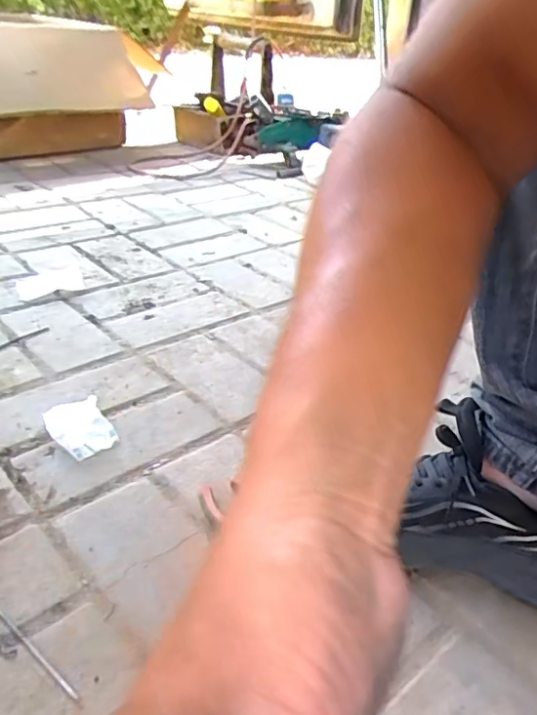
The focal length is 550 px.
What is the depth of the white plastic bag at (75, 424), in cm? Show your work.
Opposite edges: (67, 403), (94, 456)
Actual size ~ 6.0 cm
Size in the image = sqrt((94 - 67)**2 + (456 - 403)**2) = 59 px
Distance = focal length * actual size / size in the image = 550 * 6.0 / 59 = 55.9 cm
